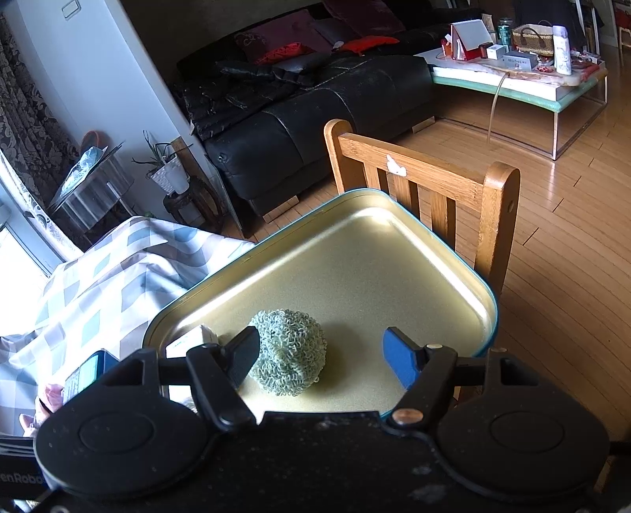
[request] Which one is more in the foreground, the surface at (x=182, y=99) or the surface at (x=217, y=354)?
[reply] the surface at (x=217, y=354)
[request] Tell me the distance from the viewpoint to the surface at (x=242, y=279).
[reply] 0.298 m
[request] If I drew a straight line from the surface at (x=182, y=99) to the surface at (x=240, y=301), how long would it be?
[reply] 1.090 m
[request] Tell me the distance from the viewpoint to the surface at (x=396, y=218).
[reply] 0.267 m
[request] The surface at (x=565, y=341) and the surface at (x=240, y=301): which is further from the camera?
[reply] the surface at (x=565, y=341)
